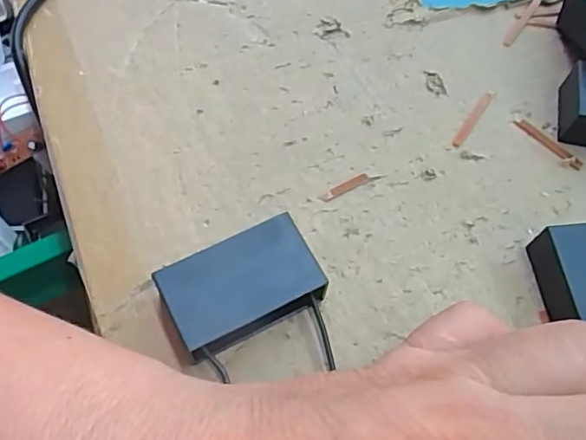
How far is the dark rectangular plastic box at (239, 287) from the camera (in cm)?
17.7
